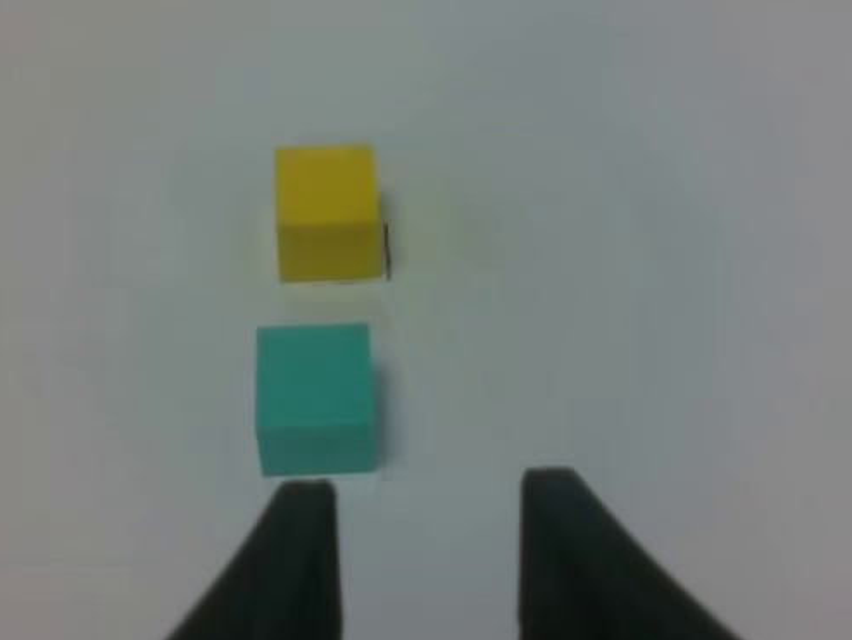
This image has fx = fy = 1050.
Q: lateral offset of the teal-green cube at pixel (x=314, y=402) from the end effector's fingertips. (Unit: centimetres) 2.0 centimetres left
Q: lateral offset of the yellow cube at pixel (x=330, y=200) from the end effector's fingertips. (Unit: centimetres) 1.5 centimetres left
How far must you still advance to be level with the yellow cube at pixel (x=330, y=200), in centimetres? 28.7 centimetres
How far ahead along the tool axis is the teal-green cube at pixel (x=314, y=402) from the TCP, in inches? 8.3 inches
